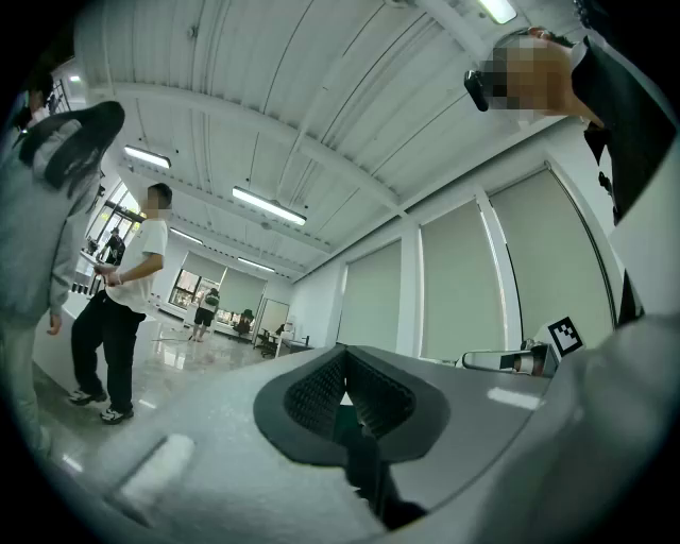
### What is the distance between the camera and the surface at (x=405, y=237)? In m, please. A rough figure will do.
1.89 m

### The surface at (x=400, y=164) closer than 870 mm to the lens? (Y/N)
N

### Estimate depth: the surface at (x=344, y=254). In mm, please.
3181 mm

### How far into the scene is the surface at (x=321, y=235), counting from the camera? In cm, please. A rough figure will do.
309 cm

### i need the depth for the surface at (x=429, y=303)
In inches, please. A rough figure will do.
57 in

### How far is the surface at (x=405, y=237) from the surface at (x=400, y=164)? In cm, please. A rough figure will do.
86 cm

